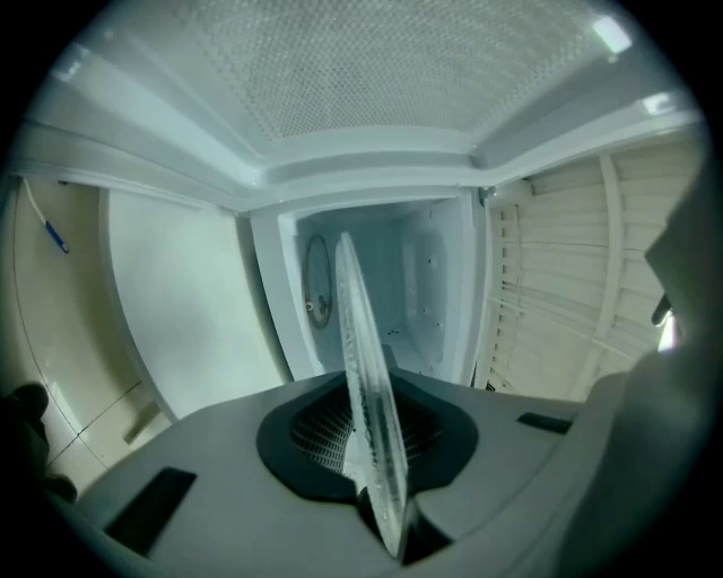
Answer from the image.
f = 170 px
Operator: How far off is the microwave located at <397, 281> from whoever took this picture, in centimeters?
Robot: Around 43 centimeters
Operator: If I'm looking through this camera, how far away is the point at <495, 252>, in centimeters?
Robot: Around 234 centimeters
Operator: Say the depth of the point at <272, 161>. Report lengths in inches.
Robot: Around 3 inches
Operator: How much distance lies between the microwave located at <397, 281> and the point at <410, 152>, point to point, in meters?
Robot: Around 0.35 meters
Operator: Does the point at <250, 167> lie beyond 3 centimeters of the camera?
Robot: Yes
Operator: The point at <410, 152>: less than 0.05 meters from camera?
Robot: No
